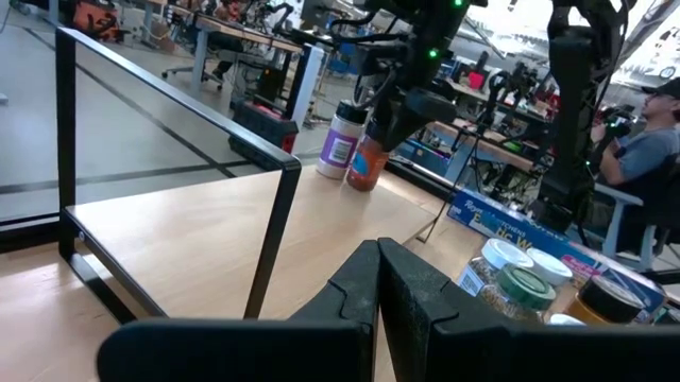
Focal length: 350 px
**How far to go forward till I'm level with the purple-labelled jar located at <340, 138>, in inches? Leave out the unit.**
15.3

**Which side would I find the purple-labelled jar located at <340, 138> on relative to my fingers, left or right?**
left

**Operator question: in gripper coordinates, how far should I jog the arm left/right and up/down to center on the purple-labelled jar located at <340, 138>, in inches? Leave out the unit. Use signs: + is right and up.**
-0.6, -1.5

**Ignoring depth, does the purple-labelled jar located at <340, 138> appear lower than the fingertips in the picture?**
no

